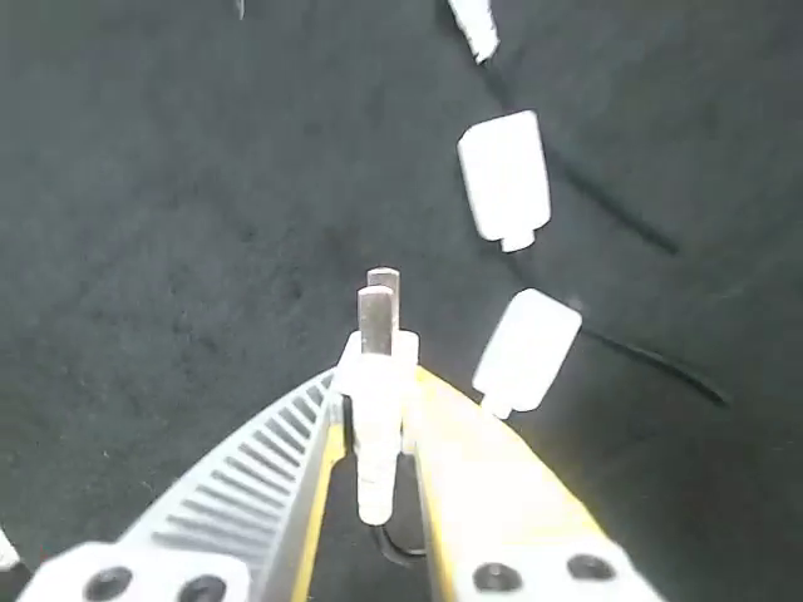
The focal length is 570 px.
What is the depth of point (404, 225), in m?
0.273
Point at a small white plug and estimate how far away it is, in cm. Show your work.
Position in the image: (499, 151)
Edge pixels: (494, 119), (521, 249)
Size in the image = sqrt((521 - 494)^2 + (249 - 119)^2) = 133 px
True size ≈ 6.1 cm
Depth = focal length * true size / size in the image = 570 * 6.1 / 133 = 26.1 cm
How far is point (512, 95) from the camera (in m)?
0.268
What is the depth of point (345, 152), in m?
0.274
